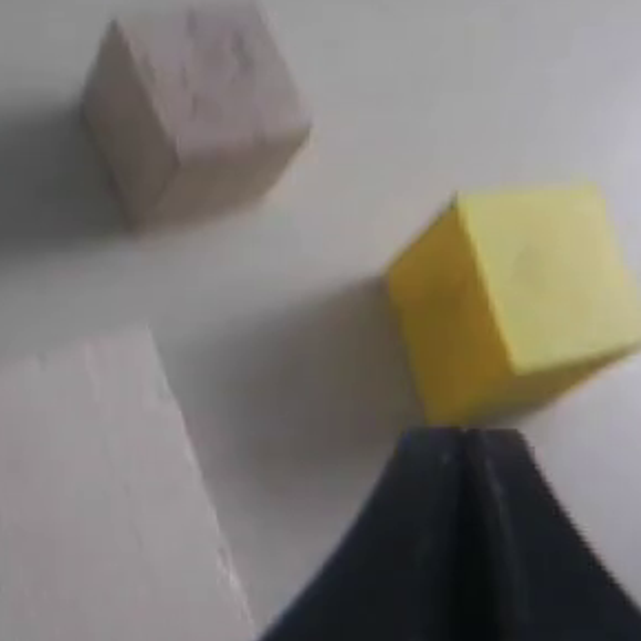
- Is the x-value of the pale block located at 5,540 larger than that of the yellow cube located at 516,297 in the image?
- No
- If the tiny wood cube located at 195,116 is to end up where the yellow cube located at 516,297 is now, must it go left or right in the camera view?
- Right
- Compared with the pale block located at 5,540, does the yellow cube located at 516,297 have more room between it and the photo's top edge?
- No
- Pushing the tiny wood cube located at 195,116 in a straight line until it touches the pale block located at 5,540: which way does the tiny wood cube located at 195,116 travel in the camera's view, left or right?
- Left
